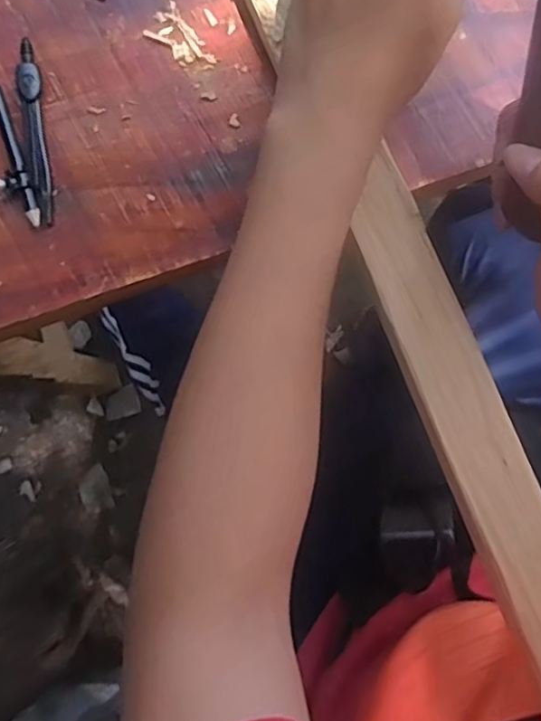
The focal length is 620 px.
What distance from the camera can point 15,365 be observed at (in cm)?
69.6

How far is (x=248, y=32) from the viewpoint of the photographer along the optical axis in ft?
1.13

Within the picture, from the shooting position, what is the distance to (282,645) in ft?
0.98

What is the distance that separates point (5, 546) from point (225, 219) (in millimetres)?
1049

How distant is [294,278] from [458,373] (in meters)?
0.10

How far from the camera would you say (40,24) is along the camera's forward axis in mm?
346

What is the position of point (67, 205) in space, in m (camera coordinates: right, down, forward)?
(-0.108, -0.085, 0.338)

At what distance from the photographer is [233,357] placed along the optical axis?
0.920ft

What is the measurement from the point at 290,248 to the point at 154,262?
0.294ft

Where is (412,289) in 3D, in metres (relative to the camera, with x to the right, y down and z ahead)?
(0.072, -0.037, 0.307)

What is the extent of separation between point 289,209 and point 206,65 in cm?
13.0

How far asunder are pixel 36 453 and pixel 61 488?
7.7 centimetres

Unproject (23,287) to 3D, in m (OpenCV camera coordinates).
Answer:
(-0.126, -0.041, 0.335)

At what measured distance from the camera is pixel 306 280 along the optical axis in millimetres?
289

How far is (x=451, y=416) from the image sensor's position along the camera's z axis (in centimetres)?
30.5

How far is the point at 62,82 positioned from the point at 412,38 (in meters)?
0.20

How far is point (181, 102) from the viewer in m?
0.34

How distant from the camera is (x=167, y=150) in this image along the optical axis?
0.34 metres
